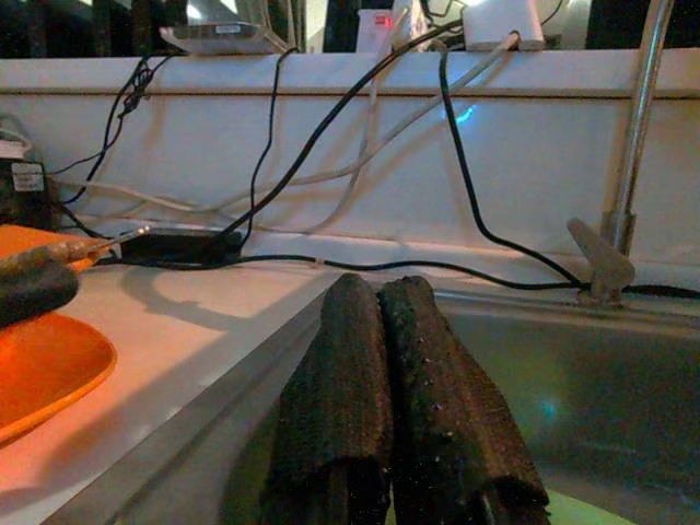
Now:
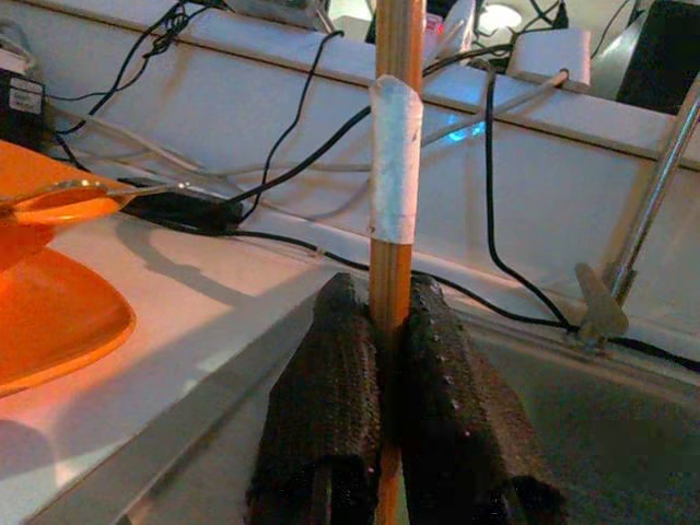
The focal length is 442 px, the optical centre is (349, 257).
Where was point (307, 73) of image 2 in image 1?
[271, 95]
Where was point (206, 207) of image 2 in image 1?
[203, 242]
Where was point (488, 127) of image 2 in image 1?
[448, 106]
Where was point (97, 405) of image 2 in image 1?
[82, 444]
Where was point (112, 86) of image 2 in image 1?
[101, 150]
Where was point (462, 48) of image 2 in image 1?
[413, 35]
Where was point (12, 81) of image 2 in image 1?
[13, 167]
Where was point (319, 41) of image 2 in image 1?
[275, 62]
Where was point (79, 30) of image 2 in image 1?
[64, 106]
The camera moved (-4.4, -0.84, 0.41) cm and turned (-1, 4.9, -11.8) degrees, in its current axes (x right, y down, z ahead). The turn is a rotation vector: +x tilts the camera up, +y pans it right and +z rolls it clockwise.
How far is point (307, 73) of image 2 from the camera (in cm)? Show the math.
Match in image 1: (271, 95)
Lens distortion: small
With the camera's turn undone = (271, 95) rotated by (1, -4.9, 11.8) degrees = (268, 67)
Disparity in x = 268 - 307 = -39 px
Pixels from centre = 268 - 349 = -81 px
Depth = (focal length * move right - pixels from centre * move ahead) / disparity = (442 * (-4.4) - (-81) * 0.41) / (-39) = (-1944.8 - (-33.21)) / (-39) = -1911.59 / (-39) = 49.0 cm
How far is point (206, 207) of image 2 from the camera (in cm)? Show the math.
Match in image 1: (203, 242)
Lens distortion: small
With the camera's turn undone = (203, 242) rotated by (1, -4.9, 11.8) degrees = (167, 199)
Disparity in x = 167 - 206 = -39 px
Pixels from centre = 167 - 349 = -182 px
Depth = (focal length * move right - pixels from centre * move ahead) / disparity = (442 * (-4.4) - (-182) * 0.41) / (-39) = (-1944.8 - (-74.62)) / (-39) = -1870.18 / (-39) = 48.0 cm
